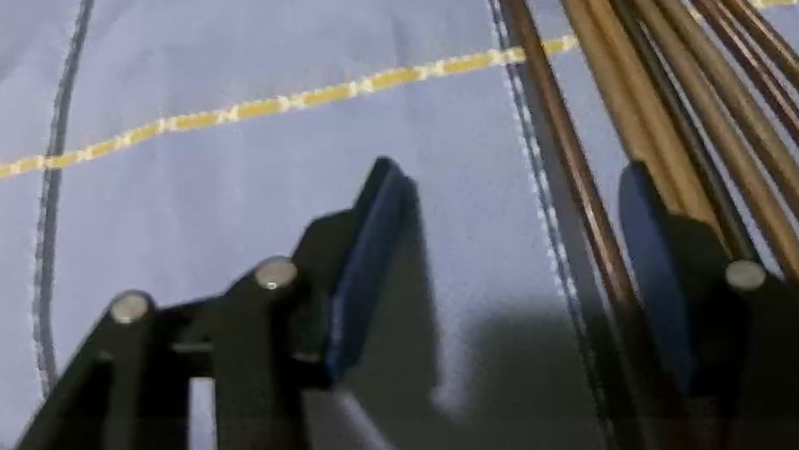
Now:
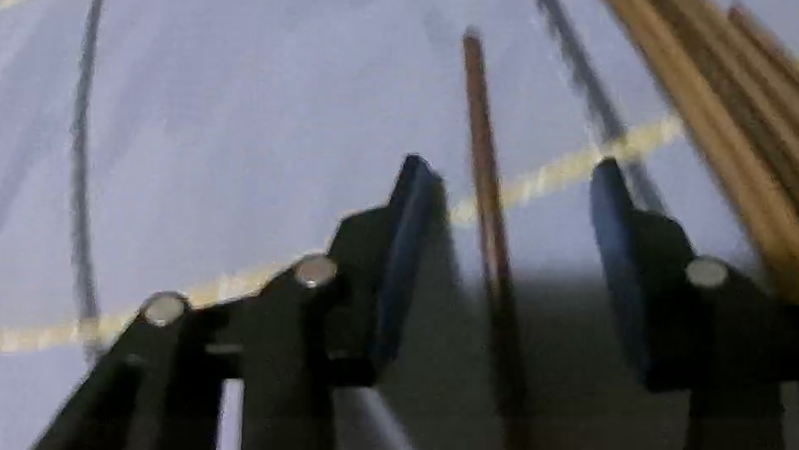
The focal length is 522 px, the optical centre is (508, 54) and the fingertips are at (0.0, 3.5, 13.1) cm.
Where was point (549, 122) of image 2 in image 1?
[465, 24]
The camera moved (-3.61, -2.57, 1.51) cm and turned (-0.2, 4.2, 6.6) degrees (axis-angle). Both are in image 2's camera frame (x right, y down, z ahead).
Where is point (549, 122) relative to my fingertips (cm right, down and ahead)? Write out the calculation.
In image 1: (465, 24)
Lens distortion: small
Without the rotation = (465, 24) rotated by (0.2, -4.2, -6.6) degrees = (423, 29)
Parallax in x = 423 − 549 = -126 px
Pixels from centre = 423 − 508 = -85 px
Depth = (focal length × move right − pixels from centre × move ahead) / parallax = (522 × (-3.61) − (-85) × 1.51) / (-126) = (-1884.42 − (-128.35)) / (-126) = -1756.07 / (-126) = 13.9 cm
Right of the camera = (x − centre x) × depth / focal length = (549 − 508) × 13.9 / 522 = 1.1 cm
Down from the camera = (y − centre y) × depth / focal length = (122 − 54) × 13.9 / 522 = 1.8 cm
Offset = (right, down, depth) − fingertips = (1.1, 1.8, 13.9) − (0.0, 3.5, 13.1) = (1.1, -1.7, 0.8) cm
Would closing now pinch that exact spot? maybe
